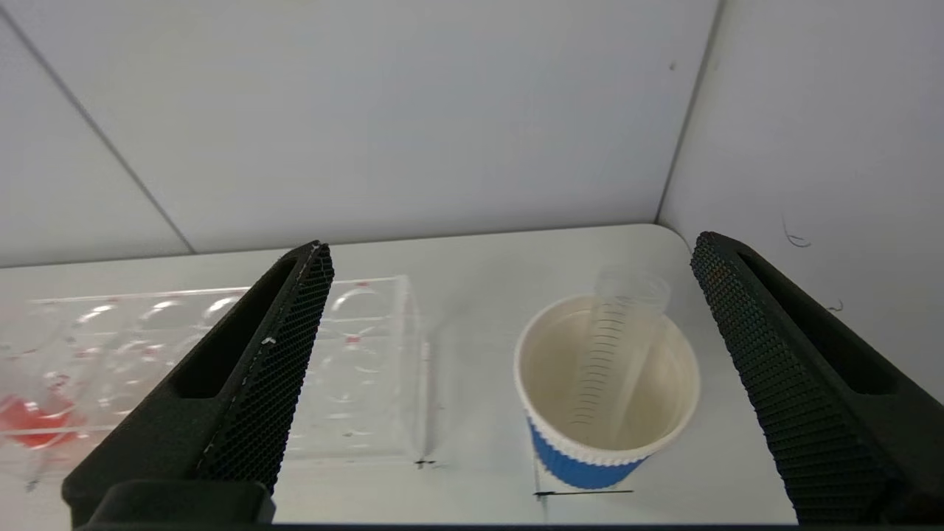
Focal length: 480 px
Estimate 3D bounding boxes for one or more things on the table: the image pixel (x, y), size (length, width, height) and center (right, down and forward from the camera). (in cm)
1. white paper cup: [549, 349]; [7.5, 6.9, 9.2]; [5.9, 7.4, 23.7] cm

